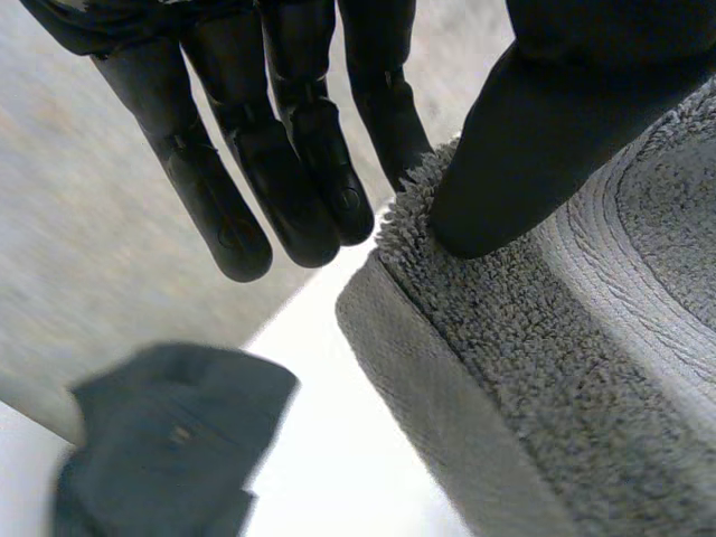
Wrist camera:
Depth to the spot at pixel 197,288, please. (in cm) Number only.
66.9
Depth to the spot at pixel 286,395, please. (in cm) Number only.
48.7
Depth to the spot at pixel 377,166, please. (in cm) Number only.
75.9
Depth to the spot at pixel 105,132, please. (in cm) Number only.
58.3
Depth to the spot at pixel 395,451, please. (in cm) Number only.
35.0
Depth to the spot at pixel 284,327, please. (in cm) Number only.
66.5
